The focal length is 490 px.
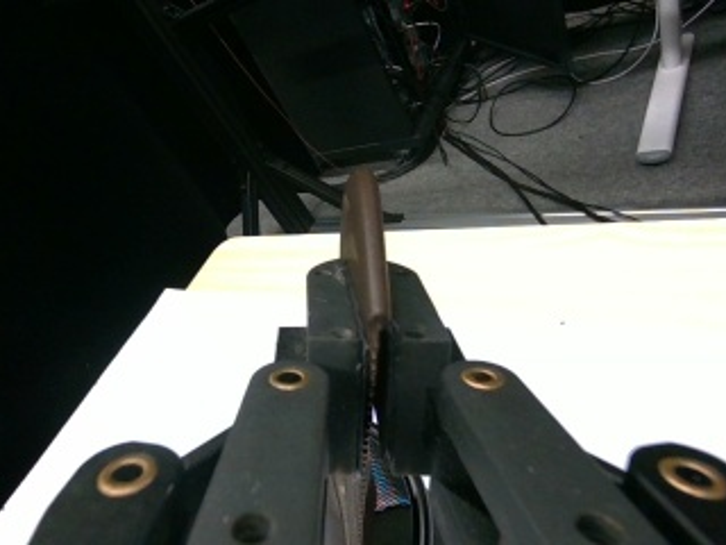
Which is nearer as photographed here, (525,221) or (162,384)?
(162,384)

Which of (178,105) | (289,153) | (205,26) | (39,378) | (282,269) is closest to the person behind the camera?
(282,269)

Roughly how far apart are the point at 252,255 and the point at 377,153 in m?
1.16

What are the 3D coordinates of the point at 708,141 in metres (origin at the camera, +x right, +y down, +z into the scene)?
(0.778, -0.296, 1.188)

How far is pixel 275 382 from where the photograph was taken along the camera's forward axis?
0.233 feet

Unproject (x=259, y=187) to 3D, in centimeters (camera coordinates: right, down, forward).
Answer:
(-31.2, -25.6, 145.8)

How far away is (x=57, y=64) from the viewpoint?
1.05 m

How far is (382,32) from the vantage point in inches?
58.12

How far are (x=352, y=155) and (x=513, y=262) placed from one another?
1.32m

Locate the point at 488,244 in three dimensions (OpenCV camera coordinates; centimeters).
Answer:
(9.4, -2.2, 38.5)

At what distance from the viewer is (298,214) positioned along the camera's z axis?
1.55 meters

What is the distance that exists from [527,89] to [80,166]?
134.8cm

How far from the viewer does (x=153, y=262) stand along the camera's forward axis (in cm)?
130.1

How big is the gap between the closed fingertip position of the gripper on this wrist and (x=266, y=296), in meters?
0.33

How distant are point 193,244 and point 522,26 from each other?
118.7 cm

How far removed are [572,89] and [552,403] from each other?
1506mm

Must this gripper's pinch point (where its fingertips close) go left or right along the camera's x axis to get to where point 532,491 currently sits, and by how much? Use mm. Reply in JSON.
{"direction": "right", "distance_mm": 20}

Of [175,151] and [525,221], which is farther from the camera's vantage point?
[175,151]

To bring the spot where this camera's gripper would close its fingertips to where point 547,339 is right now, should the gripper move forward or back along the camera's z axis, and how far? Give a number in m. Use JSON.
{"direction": "forward", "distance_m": 0.176}

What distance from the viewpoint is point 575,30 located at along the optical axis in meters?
1.69

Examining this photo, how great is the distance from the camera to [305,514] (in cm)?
4.9

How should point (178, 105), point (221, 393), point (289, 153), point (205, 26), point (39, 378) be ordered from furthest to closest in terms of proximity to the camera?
1. point (289, 153)
2. point (178, 105)
3. point (205, 26)
4. point (39, 378)
5. point (221, 393)

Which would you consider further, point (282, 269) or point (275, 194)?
point (275, 194)

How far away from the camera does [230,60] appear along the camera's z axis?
1291 mm

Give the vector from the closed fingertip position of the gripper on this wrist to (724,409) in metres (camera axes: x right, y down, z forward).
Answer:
(0.159, 0.052, 0.118)

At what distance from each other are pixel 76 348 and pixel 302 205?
2.551ft

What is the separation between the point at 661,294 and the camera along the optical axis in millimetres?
297
